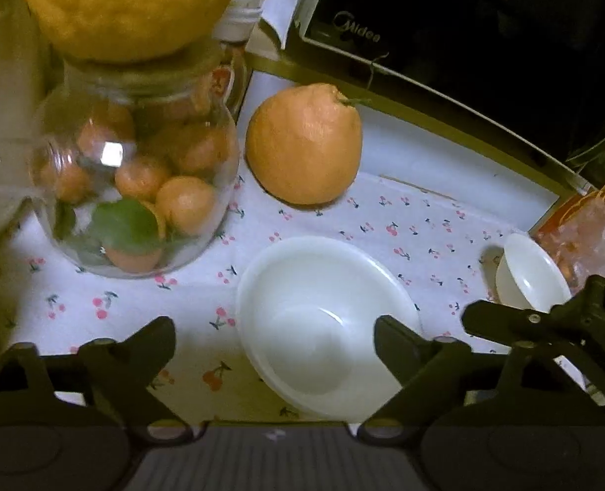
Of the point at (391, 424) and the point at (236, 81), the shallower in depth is the point at (391, 424).
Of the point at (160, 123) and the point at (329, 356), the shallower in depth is the point at (160, 123).
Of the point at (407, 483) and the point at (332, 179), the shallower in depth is the point at (407, 483).
